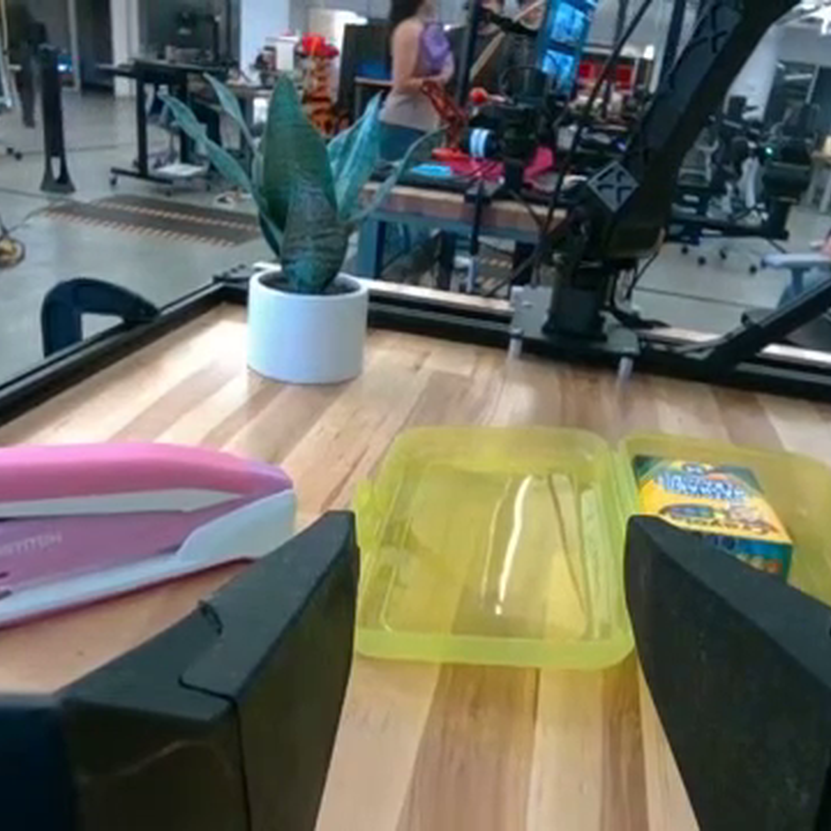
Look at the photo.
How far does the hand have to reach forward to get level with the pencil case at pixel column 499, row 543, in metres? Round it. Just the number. 0.28
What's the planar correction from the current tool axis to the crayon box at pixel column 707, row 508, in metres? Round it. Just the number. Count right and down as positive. 0.13, 0.12
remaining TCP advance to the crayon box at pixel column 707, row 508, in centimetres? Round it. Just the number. 26
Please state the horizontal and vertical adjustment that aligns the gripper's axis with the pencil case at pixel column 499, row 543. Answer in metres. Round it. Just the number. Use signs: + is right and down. 0.02, 0.15
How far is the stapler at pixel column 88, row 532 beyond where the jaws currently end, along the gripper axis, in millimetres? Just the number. 190
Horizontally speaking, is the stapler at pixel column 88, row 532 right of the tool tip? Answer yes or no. no
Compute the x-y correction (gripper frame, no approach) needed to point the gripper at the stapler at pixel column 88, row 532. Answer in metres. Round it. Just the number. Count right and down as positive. -0.16, 0.10
